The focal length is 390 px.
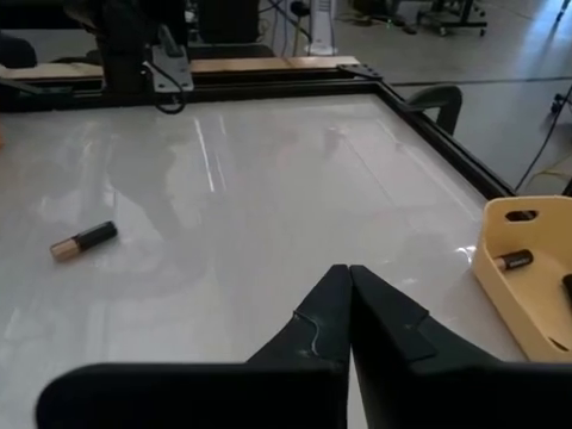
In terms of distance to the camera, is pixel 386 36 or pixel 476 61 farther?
pixel 386 36

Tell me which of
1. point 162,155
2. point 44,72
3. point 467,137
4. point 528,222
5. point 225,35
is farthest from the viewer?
point 225,35

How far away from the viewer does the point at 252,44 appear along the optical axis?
10.546 feet

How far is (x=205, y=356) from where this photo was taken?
0.837 feet

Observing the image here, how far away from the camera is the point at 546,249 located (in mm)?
324

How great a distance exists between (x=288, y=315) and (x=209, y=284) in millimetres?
67

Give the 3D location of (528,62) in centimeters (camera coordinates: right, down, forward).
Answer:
(222.7, -139.7, 340.1)

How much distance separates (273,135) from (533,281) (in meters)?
0.324

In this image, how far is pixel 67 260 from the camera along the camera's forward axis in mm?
315

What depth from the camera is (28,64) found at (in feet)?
1.407

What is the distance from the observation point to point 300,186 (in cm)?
40.6

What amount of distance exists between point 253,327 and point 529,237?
0.246 metres

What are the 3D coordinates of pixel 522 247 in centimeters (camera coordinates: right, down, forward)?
(20.7, 2.9, 32.5)

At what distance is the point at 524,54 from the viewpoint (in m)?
3.589

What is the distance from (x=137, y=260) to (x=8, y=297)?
8.8cm

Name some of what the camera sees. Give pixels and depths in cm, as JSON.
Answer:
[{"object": "dark gold-tipped battery", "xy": [85, 242], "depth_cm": 31.6}]

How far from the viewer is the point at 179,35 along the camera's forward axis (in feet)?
2.269

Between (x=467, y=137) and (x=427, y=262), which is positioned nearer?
(x=427, y=262)
